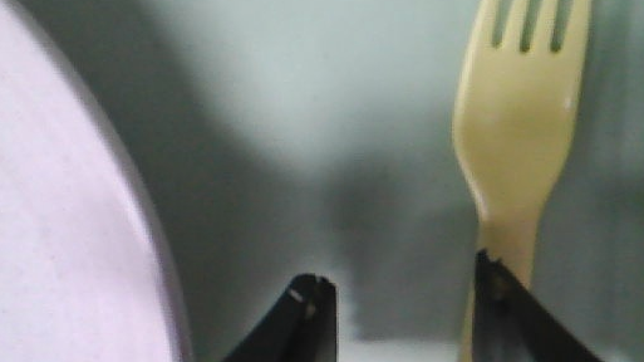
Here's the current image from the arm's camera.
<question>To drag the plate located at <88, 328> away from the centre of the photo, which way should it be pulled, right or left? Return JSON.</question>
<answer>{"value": "left"}</answer>
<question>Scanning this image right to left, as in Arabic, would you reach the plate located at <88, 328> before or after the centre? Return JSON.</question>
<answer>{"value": "after"}</answer>
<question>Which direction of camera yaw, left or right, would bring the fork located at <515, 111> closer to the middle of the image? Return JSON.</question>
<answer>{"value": "right"}</answer>
